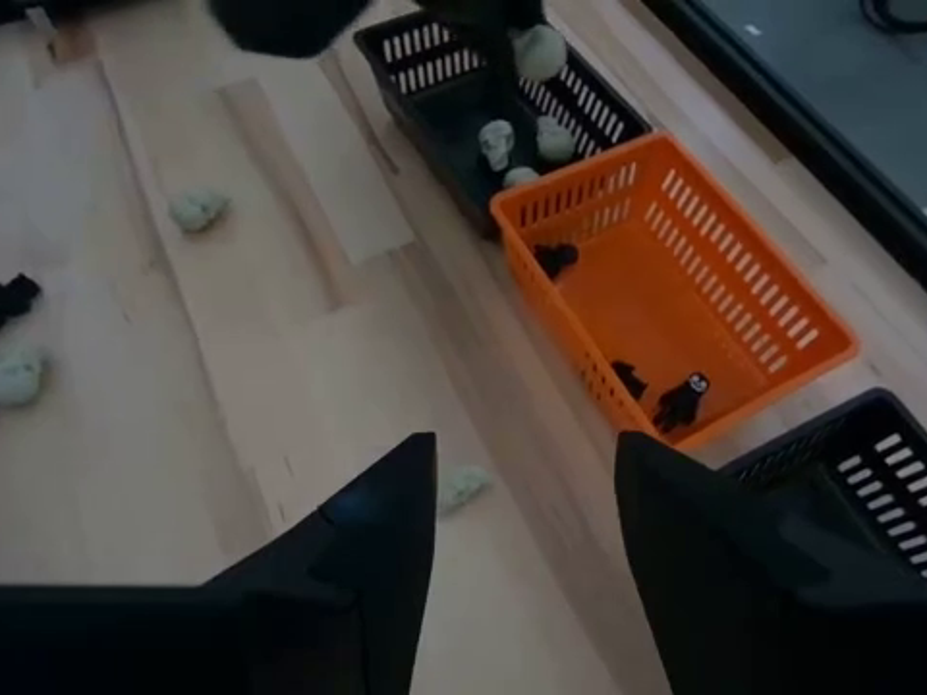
Say someone nudges the orange basket seen at (678,300) straight away from the middle of the picture. Would it slide right or left?
right
If the robot turned its wrist camera as little as possible so that the orange basket seen at (678,300) ended up dead centre, would it turn left or right?
right
